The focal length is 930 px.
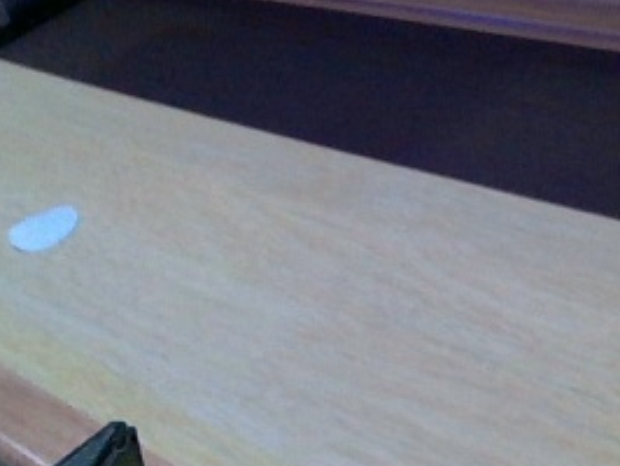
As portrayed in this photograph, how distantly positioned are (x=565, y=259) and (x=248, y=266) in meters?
0.103

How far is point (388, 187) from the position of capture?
32.1 centimetres

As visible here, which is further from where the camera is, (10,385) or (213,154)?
(213,154)

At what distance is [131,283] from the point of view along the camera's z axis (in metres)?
0.320

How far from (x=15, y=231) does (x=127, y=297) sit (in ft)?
0.253

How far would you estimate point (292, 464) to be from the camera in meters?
0.235

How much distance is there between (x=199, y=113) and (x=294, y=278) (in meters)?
0.135

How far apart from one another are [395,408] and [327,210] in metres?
0.098

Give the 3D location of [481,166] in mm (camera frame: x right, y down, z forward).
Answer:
(59, -23, 315)

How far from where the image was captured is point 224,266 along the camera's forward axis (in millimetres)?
312

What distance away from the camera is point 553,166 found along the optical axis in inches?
11.93

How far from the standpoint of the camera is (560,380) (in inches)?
9.07

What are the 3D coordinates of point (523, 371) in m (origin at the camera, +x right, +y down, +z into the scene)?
(0.056, 0.036, 0.237)

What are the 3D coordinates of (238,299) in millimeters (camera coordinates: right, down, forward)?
(-22, 21, 296)

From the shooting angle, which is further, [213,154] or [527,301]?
[213,154]

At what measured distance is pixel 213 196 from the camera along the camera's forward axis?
349 millimetres

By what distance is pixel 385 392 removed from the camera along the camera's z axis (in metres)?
0.246

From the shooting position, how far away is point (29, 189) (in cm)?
39.5

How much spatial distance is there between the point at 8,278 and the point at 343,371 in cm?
14.5

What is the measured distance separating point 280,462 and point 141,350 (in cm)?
7.2
